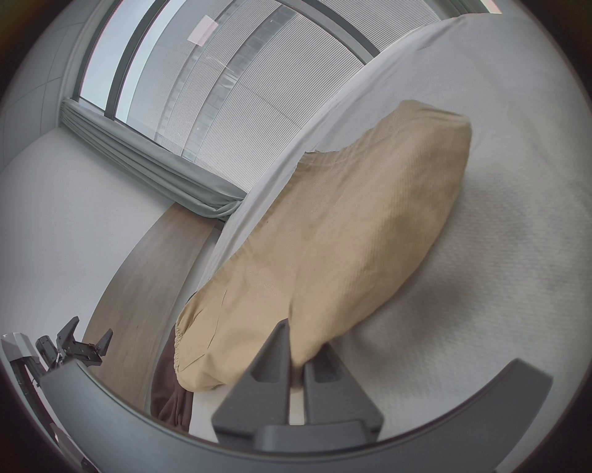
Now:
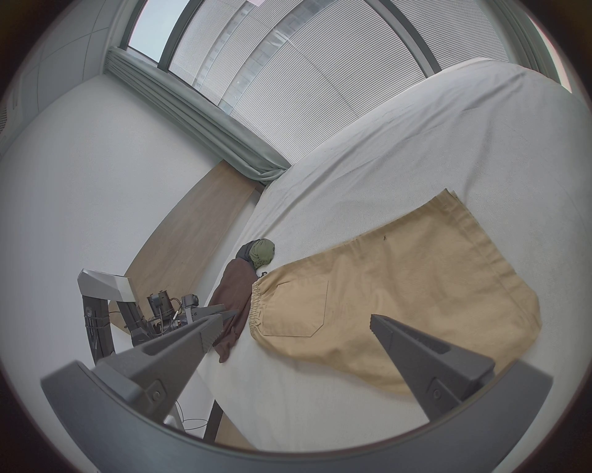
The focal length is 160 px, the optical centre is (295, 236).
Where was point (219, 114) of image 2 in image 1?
[164, 154]
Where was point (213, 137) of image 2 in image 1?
[160, 179]
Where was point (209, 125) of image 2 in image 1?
[154, 167]
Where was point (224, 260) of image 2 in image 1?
hidden
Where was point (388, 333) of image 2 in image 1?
on the gripper
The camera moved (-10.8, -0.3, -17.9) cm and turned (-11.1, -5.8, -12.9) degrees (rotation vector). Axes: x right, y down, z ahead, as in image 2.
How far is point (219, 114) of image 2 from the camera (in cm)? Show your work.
Same point in image 1: (164, 154)
Lens distortion: too large to triangulate
Estimated depth ≈ 98.3 cm
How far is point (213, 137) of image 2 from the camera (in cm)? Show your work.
Same point in image 1: (160, 179)
Lens distortion: too large to triangulate
Estimated depth ≈ 108.5 cm
